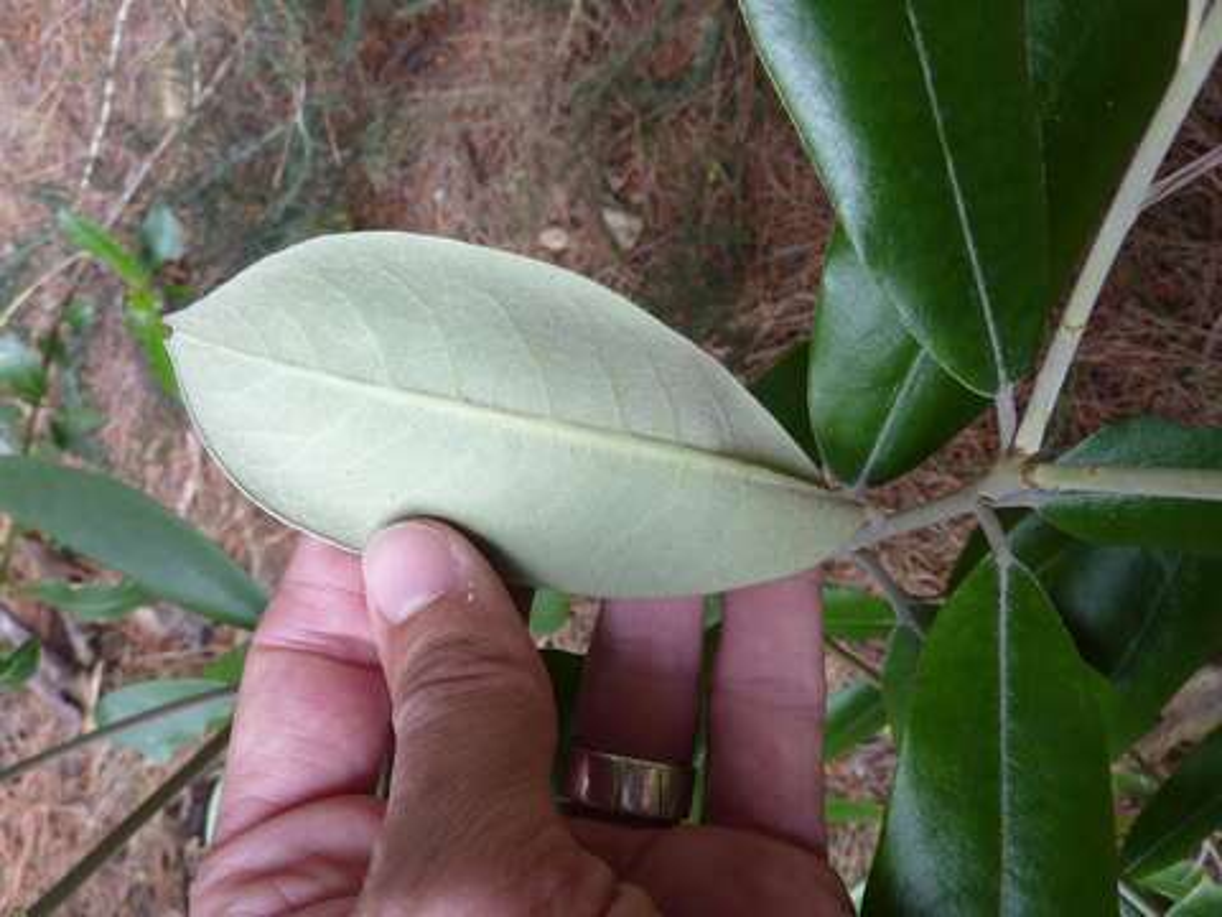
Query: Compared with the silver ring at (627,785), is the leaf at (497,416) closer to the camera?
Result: yes
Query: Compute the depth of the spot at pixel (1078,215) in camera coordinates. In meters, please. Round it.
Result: about 0.25 meters
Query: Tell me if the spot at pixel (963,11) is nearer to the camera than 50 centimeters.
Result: yes
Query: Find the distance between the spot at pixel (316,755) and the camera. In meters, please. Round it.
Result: about 0.30 meters
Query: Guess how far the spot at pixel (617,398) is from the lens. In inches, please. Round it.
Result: about 9 inches
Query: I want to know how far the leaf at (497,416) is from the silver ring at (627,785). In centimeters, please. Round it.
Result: about 10 centimeters
